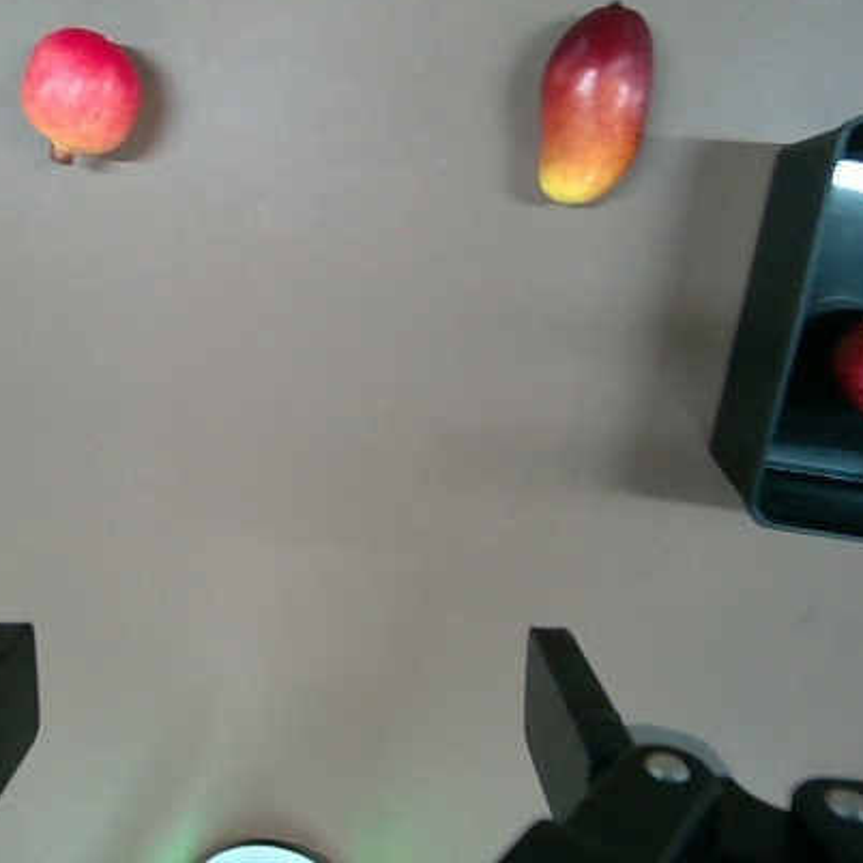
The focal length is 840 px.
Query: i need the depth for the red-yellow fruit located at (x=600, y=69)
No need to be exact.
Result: 50 cm
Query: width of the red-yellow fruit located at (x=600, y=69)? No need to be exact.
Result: 6 cm
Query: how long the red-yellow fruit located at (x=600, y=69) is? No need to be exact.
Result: 12 cm
